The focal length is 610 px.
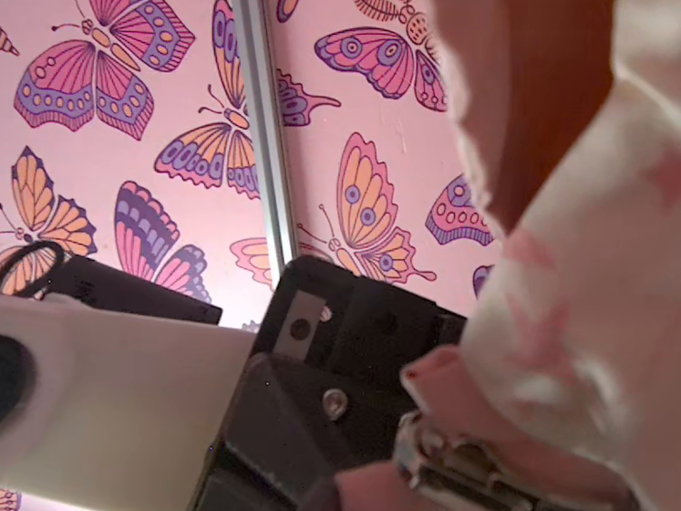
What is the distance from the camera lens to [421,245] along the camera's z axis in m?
0.779

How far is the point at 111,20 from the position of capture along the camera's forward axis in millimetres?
774

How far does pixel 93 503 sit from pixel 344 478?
106 millimetres

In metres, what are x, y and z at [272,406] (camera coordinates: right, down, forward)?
(-0.013, 0.031, 0.153)

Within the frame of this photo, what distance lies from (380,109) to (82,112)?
372mm

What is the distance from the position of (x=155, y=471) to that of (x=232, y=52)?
0.627 metres

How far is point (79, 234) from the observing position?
3.000 feet

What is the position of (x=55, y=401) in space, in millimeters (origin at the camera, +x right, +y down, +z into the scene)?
(-62, 29, 166)

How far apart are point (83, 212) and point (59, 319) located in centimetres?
77.5

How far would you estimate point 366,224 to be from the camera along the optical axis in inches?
31.01

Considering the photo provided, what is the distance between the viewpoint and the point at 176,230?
0.863 m

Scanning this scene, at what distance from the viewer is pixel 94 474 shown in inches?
7.10

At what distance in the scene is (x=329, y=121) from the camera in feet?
2.447

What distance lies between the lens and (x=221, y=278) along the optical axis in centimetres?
87.9

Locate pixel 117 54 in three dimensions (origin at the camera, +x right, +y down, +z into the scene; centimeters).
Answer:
(-25.4, -22.9, 78.9)

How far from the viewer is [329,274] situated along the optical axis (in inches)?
7.63
